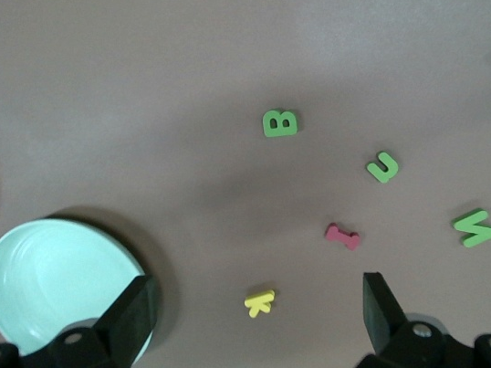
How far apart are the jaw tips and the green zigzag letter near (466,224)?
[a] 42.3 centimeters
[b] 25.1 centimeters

b

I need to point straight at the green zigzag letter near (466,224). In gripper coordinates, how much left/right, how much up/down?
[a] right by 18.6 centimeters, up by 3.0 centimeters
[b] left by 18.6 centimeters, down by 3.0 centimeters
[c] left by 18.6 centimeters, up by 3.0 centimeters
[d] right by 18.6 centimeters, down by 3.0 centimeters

d

